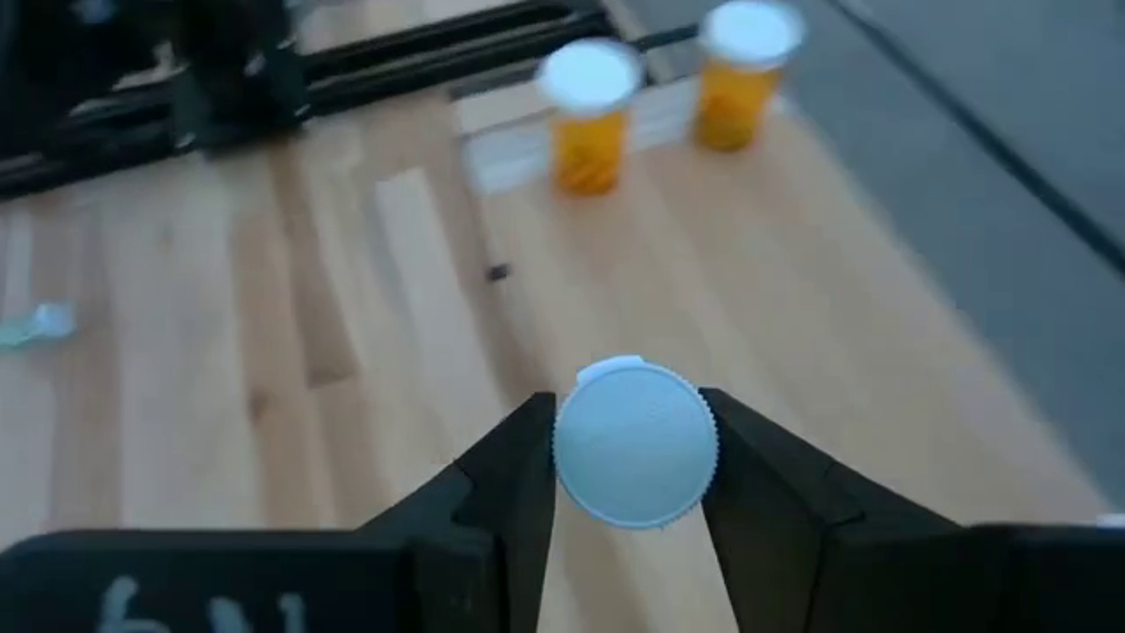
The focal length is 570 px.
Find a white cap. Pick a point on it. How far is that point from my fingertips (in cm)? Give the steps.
Where the fingertips would meet: pixel (626, 416), depth ≈ 10.9 cm
White cap: pixel (635, 424), depth ≈ 9.1 cm
Ahead = object depth − fingertip depth = 9.1 − 10.9 = -1.8 cm
Right of the fingertips ≈ 0.0 cm
Down from the fingertips ≈ -0.2 cm
Distance = √(ahead² + right² + down²) = √((-1.8)² + 0.0² + (-0.2)²) = 1.8 cm
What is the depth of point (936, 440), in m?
0.246
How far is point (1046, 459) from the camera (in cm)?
24.1
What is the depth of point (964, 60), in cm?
181.9
